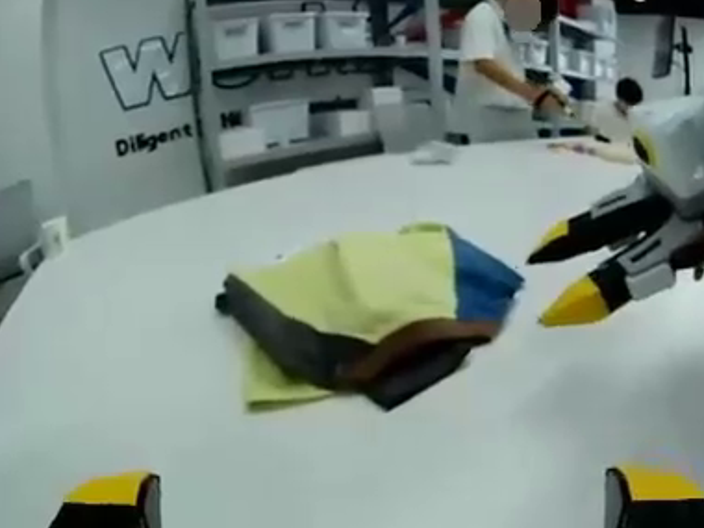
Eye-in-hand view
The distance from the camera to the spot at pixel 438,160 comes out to 105.9 centimeters.
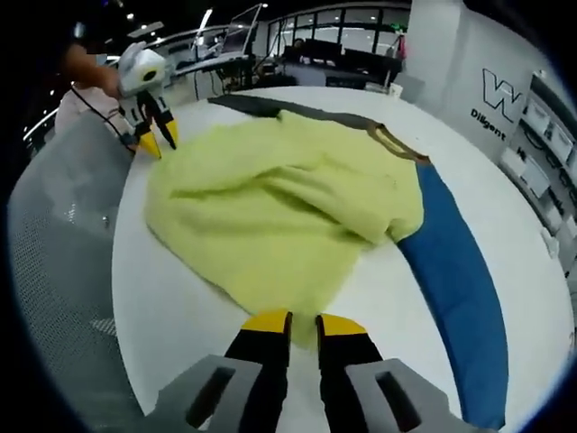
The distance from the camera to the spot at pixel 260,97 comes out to 42.7 centimeters.
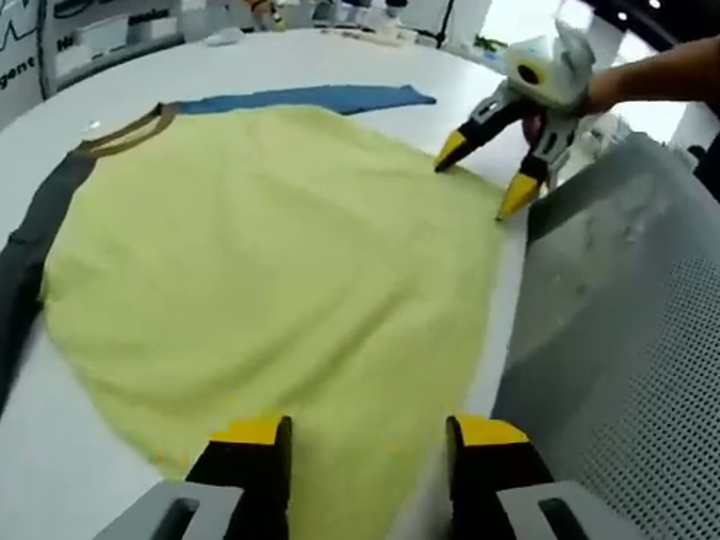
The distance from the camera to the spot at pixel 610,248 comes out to 18.6 centimeters.
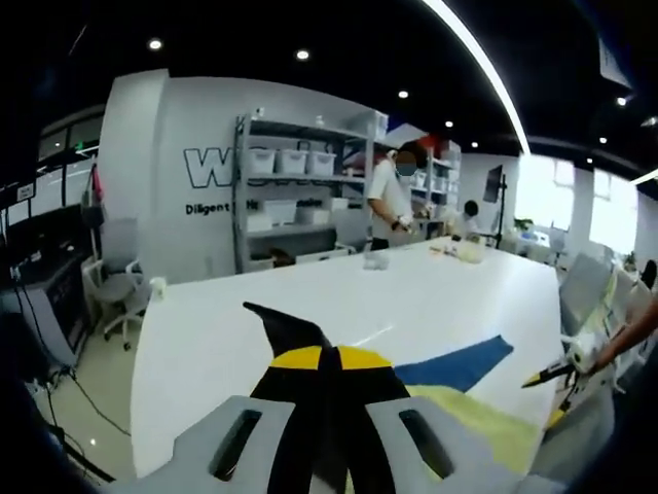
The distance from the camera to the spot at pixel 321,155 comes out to 218.9 centimeters.
